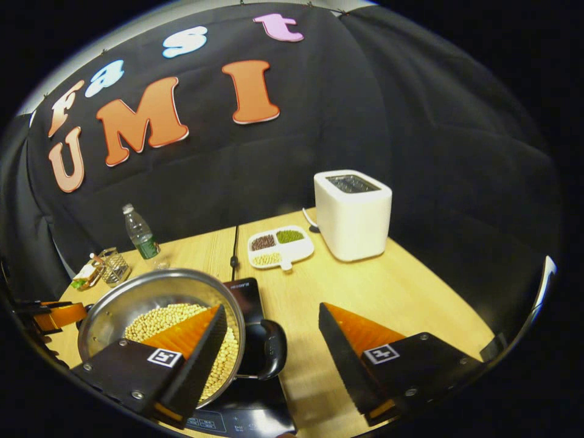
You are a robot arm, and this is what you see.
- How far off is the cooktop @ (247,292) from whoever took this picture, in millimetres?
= 302
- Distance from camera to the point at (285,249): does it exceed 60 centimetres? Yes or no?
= no
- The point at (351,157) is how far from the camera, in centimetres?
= 73.4
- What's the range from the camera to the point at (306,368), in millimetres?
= 194
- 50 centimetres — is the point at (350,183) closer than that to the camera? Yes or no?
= yes
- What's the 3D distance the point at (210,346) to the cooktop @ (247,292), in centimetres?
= 22.1
